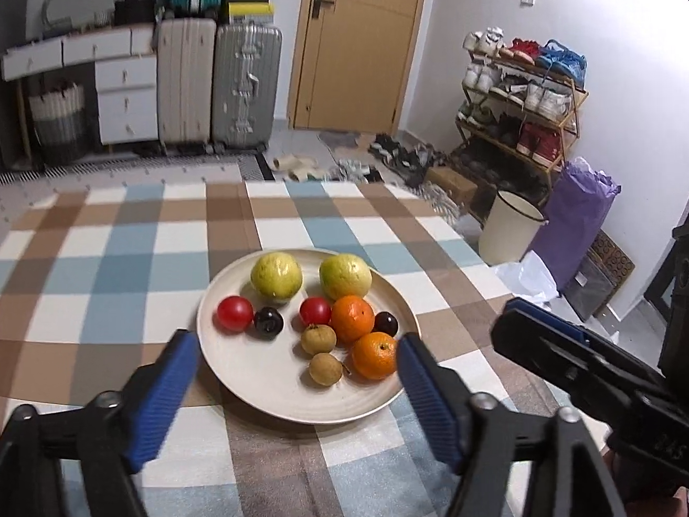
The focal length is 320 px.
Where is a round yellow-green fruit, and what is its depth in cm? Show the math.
Location: (345, 273)
Endpoints: (320, 279), (371, 273)
Span in the image = √((371 - 320)² + (279 - 273)²) = 51 px
Physical span ≈ 5.6 cm
Distance = focal length × physical span / span in the image = 320 × 5.6 / 51 = 35.1 cm
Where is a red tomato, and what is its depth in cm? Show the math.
Location: (233, 312)
Endpoints: (222, 300), (248, 326)
Span in the image = √((248 - 222)² + (326 - 300)²) = 37 px
Physical span ≈ 3.5 cm
Distance = focal length × physical span / span in the image = 320 × 3.5 / 37 = 30.3 cm
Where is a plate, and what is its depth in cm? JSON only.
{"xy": [268, 375], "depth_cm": 28.1}
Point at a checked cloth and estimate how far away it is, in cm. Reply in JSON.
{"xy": [263, 508], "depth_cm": 18.3}
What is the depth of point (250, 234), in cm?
46.3
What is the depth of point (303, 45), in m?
2.143
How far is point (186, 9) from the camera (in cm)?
144.1
